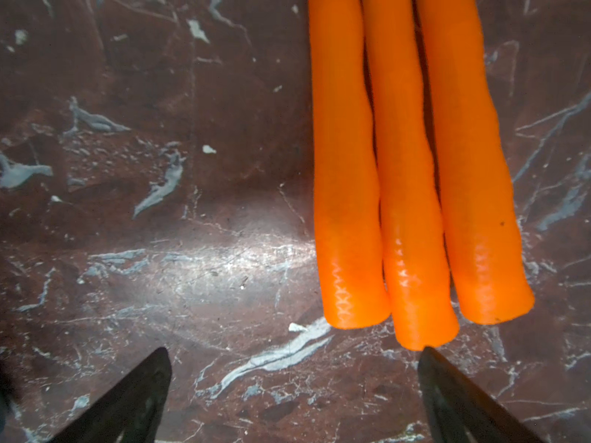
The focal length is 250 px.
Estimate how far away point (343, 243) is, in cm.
10.3
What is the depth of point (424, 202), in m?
0.102
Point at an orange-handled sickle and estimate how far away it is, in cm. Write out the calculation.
Pixel: (347, 228)
Opposite edges: (314, 165), (375, 160)
Size in pixels = √((375 − 314)² + (165 − 160)²) = 61 px
True size ≈ 2.4 cm
Distance = focal length × true size ÷ size in pixels = 250 × 2.4 ÷ 61 = 9.8 cm
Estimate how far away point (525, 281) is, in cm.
11.2
